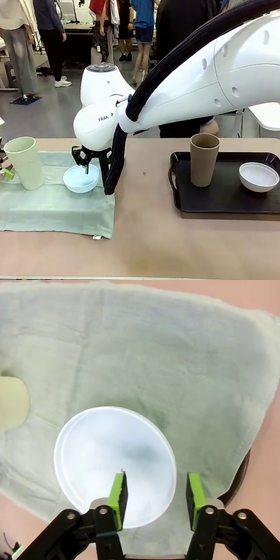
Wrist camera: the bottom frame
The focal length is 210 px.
### The light blue round bowl at [104, 455] closer than pixel [39, 387]?
Yes

### In this photo, does the green cloth mat at [157, 355] lie less than 10 cm from the point the shot was taken from?
No

### I need to know: is pixel [271, 345] over 9 cm from the camera?
Yes

### Please report the distance between the lens and pixel [262, 430]. (Unit: centimeters) A rough figure will do.
About 19 cm.

